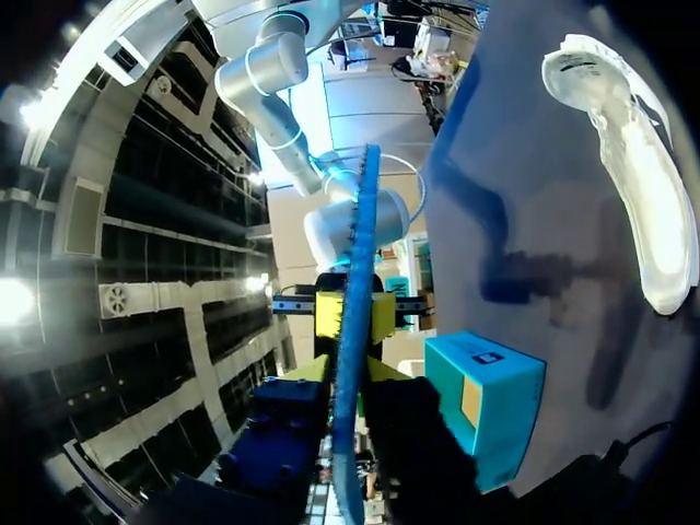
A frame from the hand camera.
Prompt: Is point (500,329) more in the foreground than point (205,249)?
A) No
B) Yes
Response: B

Prompt: If I'm looking through this camera, how far away is point (292,235)?
A) 125 centimetres
B) 218 centimetres
C) 378 centimetres
D) 657 centimetres
Response: B

Prompt: I need the actual distance from point (205,249) to point (292,235), not the on-screen one.
A) 77 centimetres
B) 720 centimetres
C) 162 centimetres
D) 342 centimetres
Response: D

Prompt: Which object lies further away from the lens, point (205,173) or point (492,152)?
A) point (492,152)
B) point (205,173)
Response: B

Prompt: i need the depth for point (214,291)
A) 813 centimetres
B) 2498 centimetres
C) 464 centimetres
D) 1425 centimetres
Response: C

Prompt: What's the length of the vector from point (205,173) to point (492,152)?
A) 558 centimetres
B) 2499 centimetres
C) 5288 centimetres
D) 1181 centimetres
Response: A

Prompt: Compute the depth of point (236,365) in camera coordinates.
A) 799 centimetres
B) 2016 centimetres
C) 503 centimetres
D) 1269 centimetres
Response: C

Prompt: Not the pixel distance, the real one: how far is point (500,329) from point (236,365)?
A) 977 centimetres
B) 606 centimetres
Response: B

